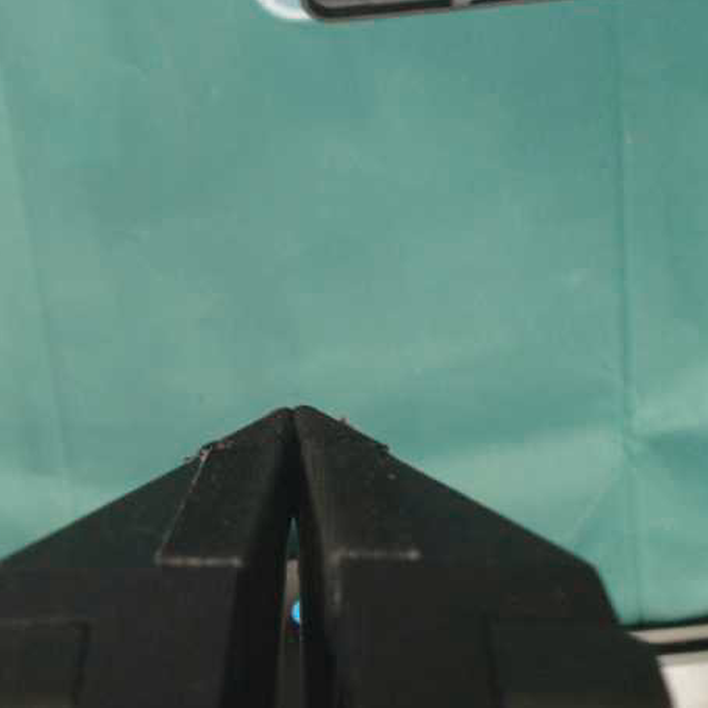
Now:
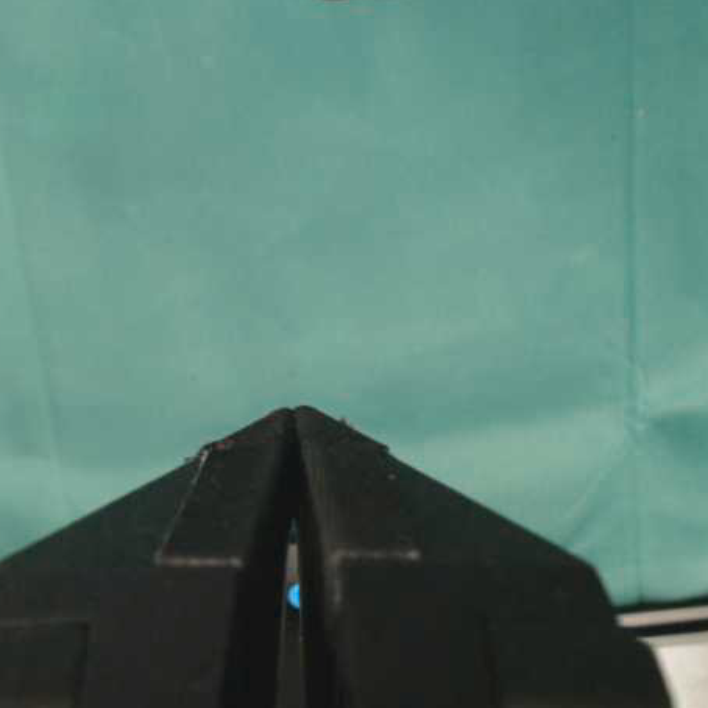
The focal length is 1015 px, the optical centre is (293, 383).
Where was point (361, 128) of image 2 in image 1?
[362, 155]
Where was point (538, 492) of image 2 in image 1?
[537, 510]
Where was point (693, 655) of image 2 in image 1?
[695, 675]
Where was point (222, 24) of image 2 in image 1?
[230, 56]
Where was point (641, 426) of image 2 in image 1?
[637, 445]
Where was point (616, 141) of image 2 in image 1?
[608, 167]
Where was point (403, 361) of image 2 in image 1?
[403, 380]
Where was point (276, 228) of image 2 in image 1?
[281, 251]
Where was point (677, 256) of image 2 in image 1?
[669, 278]
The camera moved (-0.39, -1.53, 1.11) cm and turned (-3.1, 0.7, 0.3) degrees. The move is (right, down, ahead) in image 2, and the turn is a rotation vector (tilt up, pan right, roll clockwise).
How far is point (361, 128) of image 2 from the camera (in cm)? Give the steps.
Same point in image 1: (362, 155)
Lens distortion: small
Corrected for the turn = (362, 155) rotated by (3.1, -0.7, -0.3) degrees = (349, 96)
Disparity in y = 96 - 128 = -32 px
Pixels from centre = 96 - 383 = -287 px
Depth = (focal length * move down - pixels from centre * move ahead) / disparity = (1015 * (-1.53) - (-287) * 1.11) / (-32) = (-1552.95 - (-318.57)) / (-32) = -1234.38 / (-32) = 38.6 cm
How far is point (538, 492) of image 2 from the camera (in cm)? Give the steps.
Same point in image 1: (537, 510)
Lens distortion: small
Corrected for the turn = (537, 510) rotated by (3.1, -0.7, -0.3) degrees = (523, 453)
Disparity in y = 453 - 492 = -39 px
Pixels from centre = 453 - 383 = 70 px
Depth = (focal length * move down - pixels from centre * move ahead) / disparity = (1015 * (-1.53) - 70 * 1.11) / (-39) = (-1552.95 - 77.7) / (-39) = -1630.65 / (-39) = 41.8 cm
